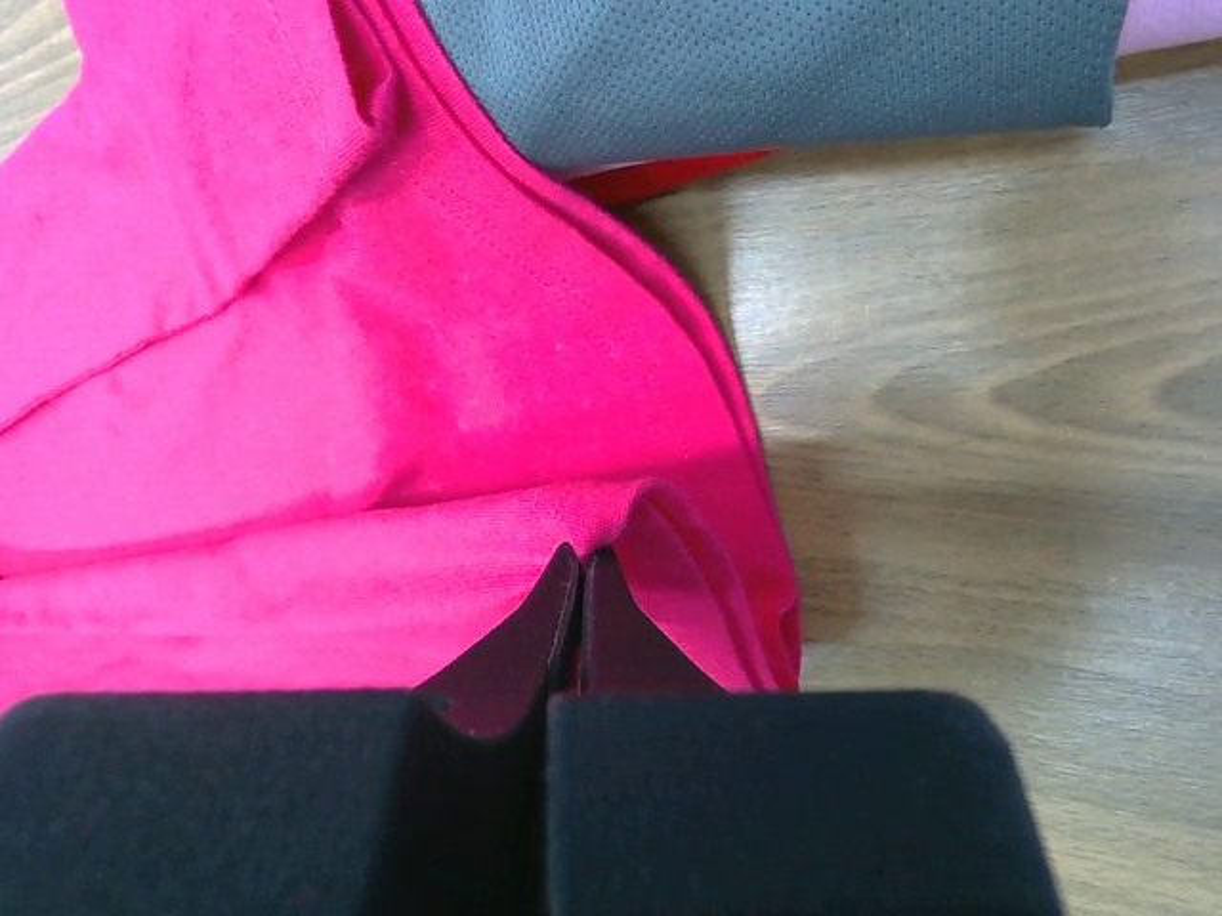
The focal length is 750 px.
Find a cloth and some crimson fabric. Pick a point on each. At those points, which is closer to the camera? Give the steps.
Cloth: pixel (592, 84), depth ≈ 11.7 cm
Crimson fabric: pixel (333, 363), depth ≈ 23.1 cm
Depths: 11.7 < 23.1
Closer: cloth
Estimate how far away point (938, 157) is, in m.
0.15
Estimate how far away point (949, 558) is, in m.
0.16
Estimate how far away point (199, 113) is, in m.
0.17
